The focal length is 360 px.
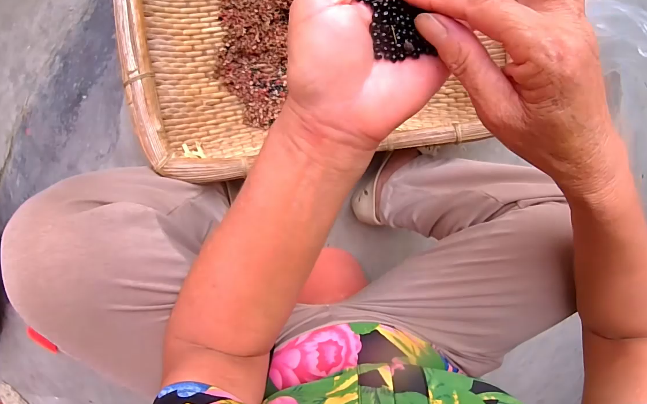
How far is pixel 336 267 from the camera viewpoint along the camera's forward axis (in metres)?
0.579

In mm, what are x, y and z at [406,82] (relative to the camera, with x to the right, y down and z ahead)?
(38, -58, 160)

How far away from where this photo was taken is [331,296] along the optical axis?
51.7cm

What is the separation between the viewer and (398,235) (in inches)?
25.26

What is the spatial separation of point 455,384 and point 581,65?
227mm

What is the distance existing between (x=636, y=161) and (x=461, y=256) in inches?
34.65

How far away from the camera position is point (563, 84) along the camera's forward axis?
0.106 metres

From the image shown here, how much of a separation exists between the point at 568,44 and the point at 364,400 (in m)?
0.230

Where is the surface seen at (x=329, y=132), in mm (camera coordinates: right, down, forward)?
(2, -33, 169)

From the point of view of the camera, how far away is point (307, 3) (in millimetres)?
138

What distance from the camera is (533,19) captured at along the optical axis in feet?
0.345

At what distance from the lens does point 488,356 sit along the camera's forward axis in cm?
33.2

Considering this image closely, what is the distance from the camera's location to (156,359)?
0.236 m

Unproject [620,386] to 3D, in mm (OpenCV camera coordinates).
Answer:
(211, 128, 161)

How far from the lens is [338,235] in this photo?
0.638 meters

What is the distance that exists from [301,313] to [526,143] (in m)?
0.313
